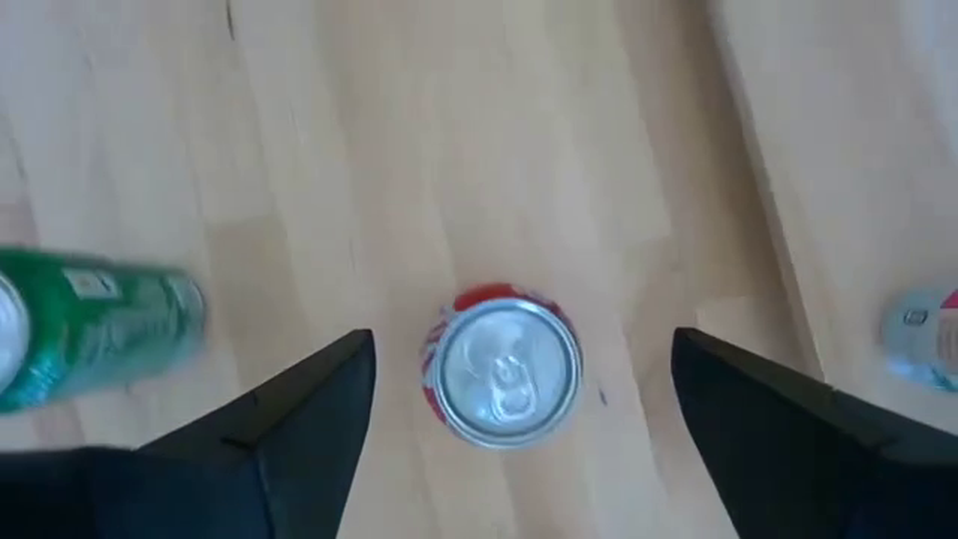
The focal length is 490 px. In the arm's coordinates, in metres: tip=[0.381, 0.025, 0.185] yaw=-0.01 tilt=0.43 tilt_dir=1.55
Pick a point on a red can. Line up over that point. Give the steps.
Red can: at (503, 372)
Where the gripper would land: (507, 334)
Gap right in the image: about -0.001 m
Gap up in the image: about -0.014 m
Image right, in the arm's axes = (cos(yaw), sin(yaw)) = (cos(-0.01), sin(-0.01)) = (1.000, -0.010)
Image up, in the arm's axes = (-sin(yaw), cos(yaw)) = (0.010, 1.000)
Move = gap right * image right + gap up * image up = -0.001 * (1.000, -0.010) + (-0.014) * (0.010, 1.000) = (-0.001, -0.014) m
Goal = tip + move = (0.381, 0.025) + (-0.001, -0.014) = (0.380, 0.011) m
Length of the move = sqrt((-0.001)^2 + (-0.014)^2) = 0.014 m
Lined up to begin with (within 0.02 m)? 0.014 < 0.02, so yes
